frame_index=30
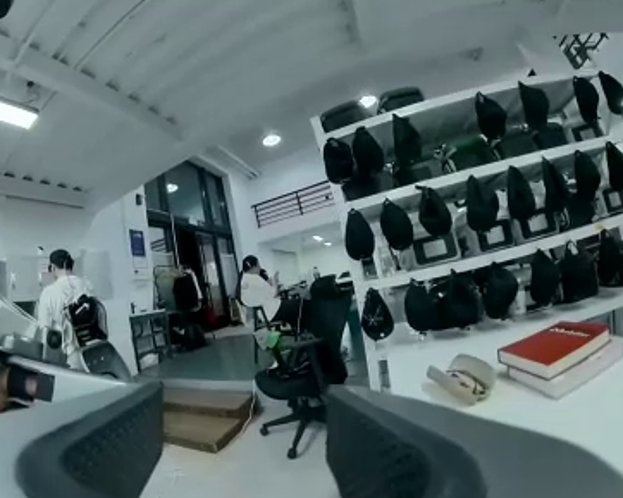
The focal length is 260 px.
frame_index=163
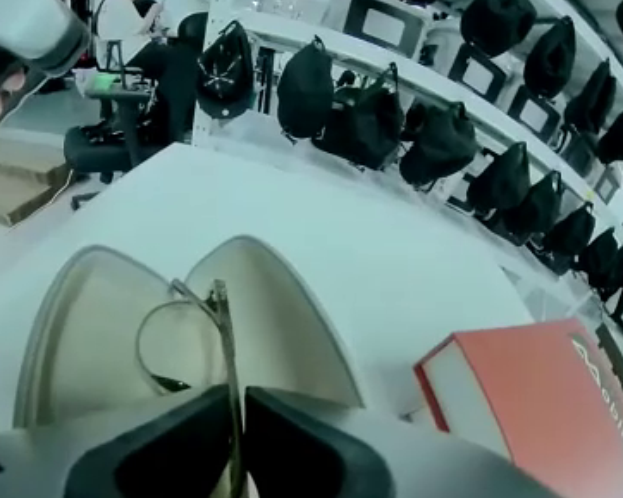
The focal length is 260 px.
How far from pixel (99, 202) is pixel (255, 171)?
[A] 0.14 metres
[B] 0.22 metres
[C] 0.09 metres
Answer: B
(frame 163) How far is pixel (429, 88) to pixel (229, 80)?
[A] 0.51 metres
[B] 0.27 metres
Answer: A
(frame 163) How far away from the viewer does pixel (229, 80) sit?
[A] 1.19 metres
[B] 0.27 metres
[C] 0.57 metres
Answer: C
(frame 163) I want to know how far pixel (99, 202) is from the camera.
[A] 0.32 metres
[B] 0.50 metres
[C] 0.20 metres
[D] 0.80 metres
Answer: C
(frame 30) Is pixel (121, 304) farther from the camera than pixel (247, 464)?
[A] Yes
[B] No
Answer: A
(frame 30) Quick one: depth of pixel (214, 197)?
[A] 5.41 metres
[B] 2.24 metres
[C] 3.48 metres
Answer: A
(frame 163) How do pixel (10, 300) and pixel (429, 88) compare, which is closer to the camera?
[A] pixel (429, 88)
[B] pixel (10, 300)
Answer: B
